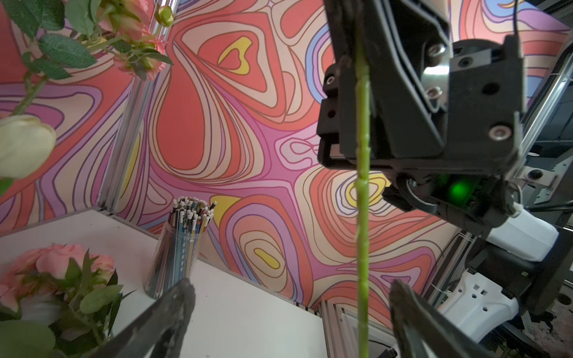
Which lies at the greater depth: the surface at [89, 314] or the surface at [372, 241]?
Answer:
The surface at [372, 241] lies farther out.
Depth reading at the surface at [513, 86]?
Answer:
3.5 inches or so.
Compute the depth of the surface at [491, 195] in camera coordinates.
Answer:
The depth is 7.2 inches.
